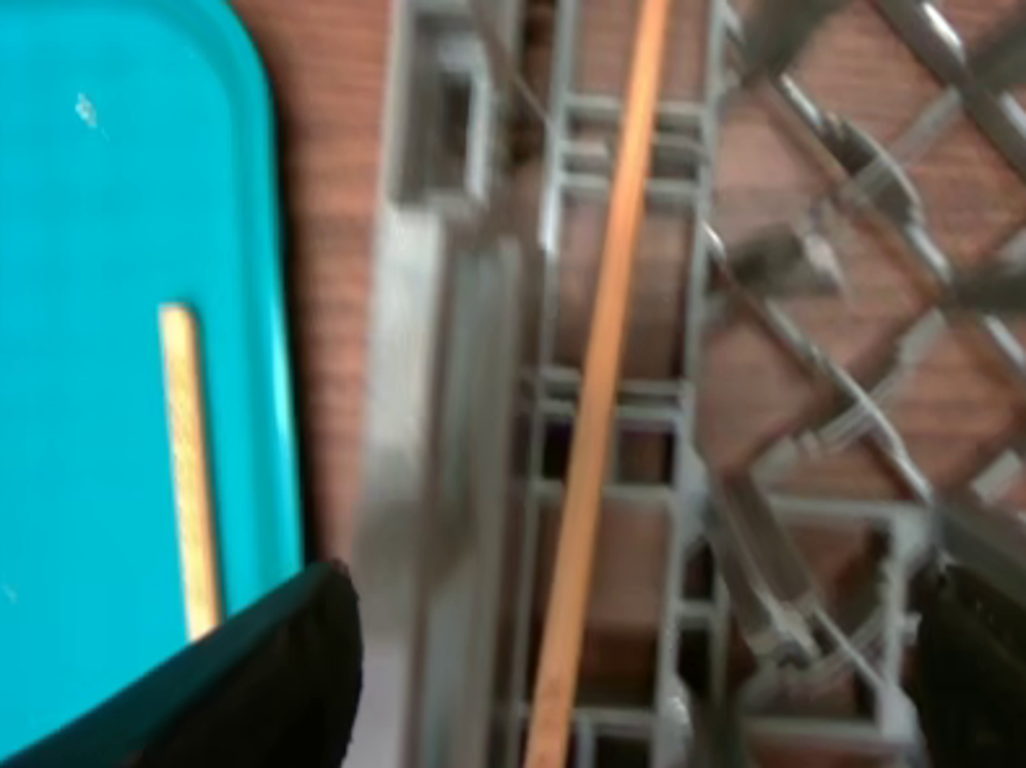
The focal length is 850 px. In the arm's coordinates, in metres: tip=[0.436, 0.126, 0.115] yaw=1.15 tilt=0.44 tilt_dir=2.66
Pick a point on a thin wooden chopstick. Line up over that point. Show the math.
Thin wooden chopstick: at (595, 428)
Going straight down, the gripper lands at: (625, 449)
Gap right in the image ≈ -0.007 m
Gap up in the image ≈ 0.007 m
Image right, in the arm's axes = (cos(yaw), sin(yaw)) = (cos(1.15), sin(1.15)) = (0.408, 0.913)
Image up, in the arm's axes = (-sin(yaw), cos(yaw)) = (-0.913, 0.408)
Move = gap right × image right + gap up × image up = -0.007 × (0.408, 0.913) + 0.007 × (-0.913, 0.408) = (-0.009, -0.004) m
Goal = tip + move = (0.436, 0.126) + (-0.009, -0.004) = (0.427, 0.122) m
Distance to move = √((-0.009)² + (-0.004)²) = 0.010 m
Already lined up (within 0.02 m)? 0.010 < 0.02, so yes
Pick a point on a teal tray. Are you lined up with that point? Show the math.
Teal tray: at (45, 186)
Going straight down, the gripper lands at: (625, 449)
Gap right in the image ≈ -0.147 m
Gap up in the image ≈ 0.065 m
Image right, in the arm's axes = (cos(yaw), sin(yaw)) = (cos(1.15), sin(1.15)) = (0.408, 0.913)
Image up, in the arm's axes = (-sin(yaw), cos(yaw)) = (-0.913, 0.408)
Move = gap right × image right + gap up × image up = -0.147 × (0.408, 0.913) + 0.065 × (-0.913, 0.408) = (-0.119, -0.108) m
Goal = tip + move = (0.436, 0.126) + (-0.119, -0.108) = (0.317, 0.018) m
Distance to move = √((-0.119)² + (-0.108)²) = 0.161 m
Lined up (within 0.02 m)? 0.161 ≥ 0.02, so no
